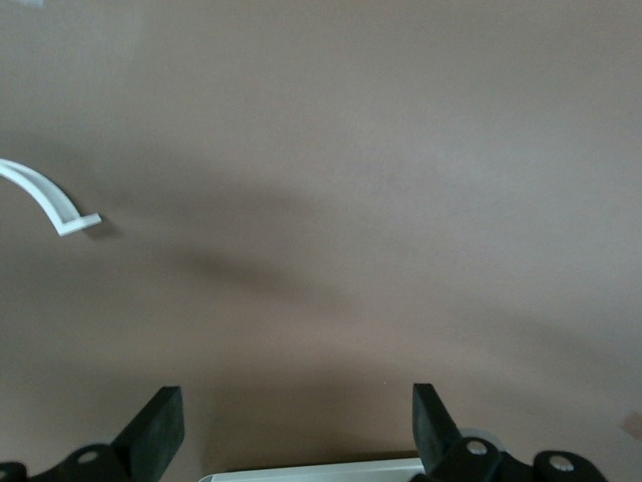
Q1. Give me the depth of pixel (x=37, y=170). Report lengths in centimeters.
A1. Roughly 33.2 cm.

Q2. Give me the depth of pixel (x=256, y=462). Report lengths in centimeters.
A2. Roughly 39.1 cm.

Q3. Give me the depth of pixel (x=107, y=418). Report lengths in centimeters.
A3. Roughly 37.7 cm.

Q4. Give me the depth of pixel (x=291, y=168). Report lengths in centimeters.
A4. Roughly 34.1 cm.

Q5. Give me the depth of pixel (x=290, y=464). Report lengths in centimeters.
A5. Roughly 39.3 cm.

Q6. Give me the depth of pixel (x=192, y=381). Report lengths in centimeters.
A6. Roughly 37.3 cm.

